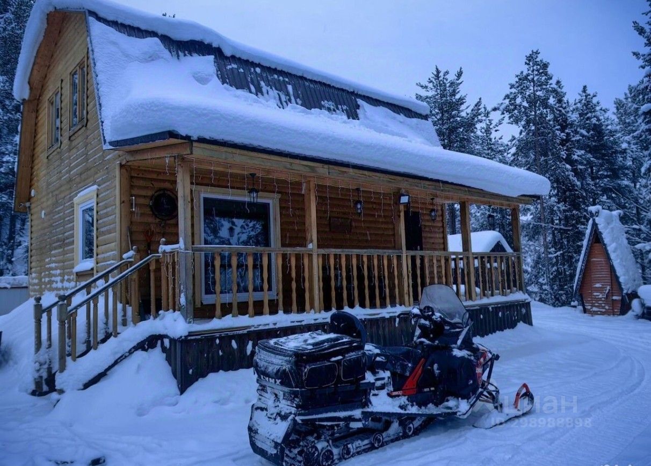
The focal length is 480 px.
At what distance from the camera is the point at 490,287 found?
10.8 meters

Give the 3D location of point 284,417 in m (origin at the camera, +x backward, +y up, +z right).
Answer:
(-3.56, -1.37, -0.30)

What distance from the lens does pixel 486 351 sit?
4898 millimetres

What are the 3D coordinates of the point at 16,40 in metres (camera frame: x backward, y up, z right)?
(-23.91, 9.61, -15.45)

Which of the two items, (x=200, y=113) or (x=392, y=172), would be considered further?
(x=392, y=172)

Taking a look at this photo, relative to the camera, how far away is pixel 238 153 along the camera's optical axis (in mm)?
6332

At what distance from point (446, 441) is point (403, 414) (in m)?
0.48

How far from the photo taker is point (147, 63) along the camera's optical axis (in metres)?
8.66

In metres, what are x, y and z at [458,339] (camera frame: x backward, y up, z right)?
(-4.59, -1.02, 1.28)

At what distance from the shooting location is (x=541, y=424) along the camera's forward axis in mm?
4617

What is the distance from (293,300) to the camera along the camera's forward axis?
7160mm

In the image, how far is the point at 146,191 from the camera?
798cm

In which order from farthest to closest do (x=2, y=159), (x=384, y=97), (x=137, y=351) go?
1. (x=2, y=159)
2. (x=384, y=97)
3. (x=137, y=351)

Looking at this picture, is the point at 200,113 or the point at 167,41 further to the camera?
the point at 167,41

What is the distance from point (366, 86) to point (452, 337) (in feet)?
30.9

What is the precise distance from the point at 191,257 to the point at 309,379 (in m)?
3.13

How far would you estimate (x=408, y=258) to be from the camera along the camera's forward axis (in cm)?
895

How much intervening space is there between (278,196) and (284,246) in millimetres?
1007

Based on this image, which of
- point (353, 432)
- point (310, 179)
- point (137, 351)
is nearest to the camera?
point (353, 432)

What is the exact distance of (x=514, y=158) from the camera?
26047 mm

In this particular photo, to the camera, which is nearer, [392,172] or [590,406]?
[590,406]

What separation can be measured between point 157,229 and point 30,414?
342cm

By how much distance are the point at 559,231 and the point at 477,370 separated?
2303cm
